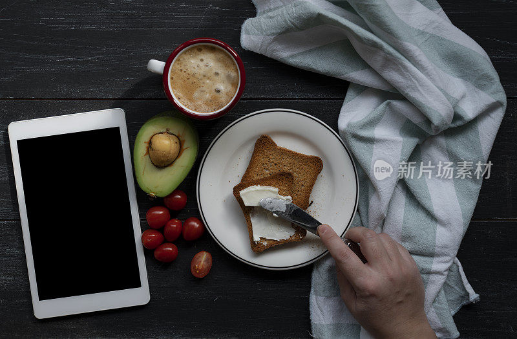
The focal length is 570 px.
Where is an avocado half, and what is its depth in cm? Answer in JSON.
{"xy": [164, 153], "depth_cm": 57.8}
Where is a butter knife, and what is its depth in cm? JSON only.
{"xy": [302, 220], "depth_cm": 60.5}
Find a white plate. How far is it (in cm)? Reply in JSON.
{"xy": [235, 164], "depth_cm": 63.0}
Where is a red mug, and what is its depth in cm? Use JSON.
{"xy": [167, 76], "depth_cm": 56.9}
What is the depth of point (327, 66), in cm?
62.4
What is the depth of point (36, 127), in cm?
62.5
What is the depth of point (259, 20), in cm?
62.1
